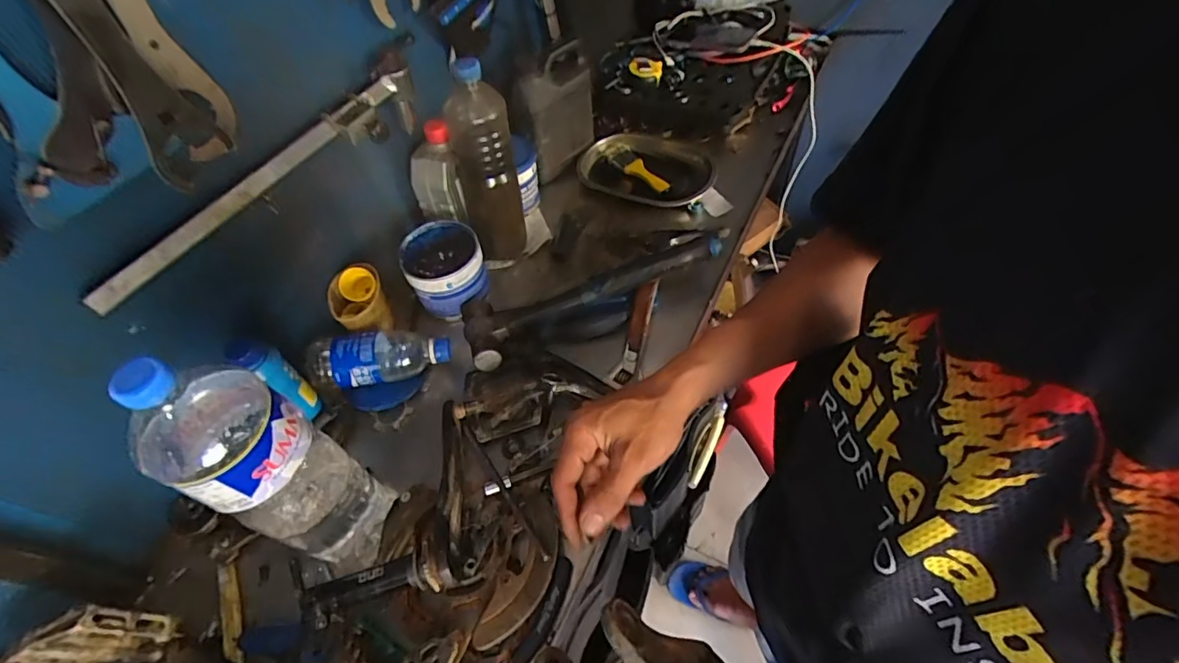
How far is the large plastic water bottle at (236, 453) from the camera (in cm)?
45.1
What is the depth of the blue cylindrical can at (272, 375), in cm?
58.1
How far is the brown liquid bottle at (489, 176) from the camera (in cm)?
68.2
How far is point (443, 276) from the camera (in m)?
0.67
